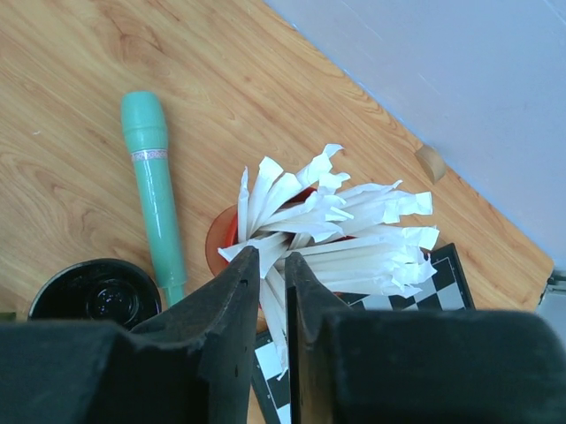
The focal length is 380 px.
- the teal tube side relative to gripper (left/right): left
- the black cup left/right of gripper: left
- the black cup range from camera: 35.6 cm
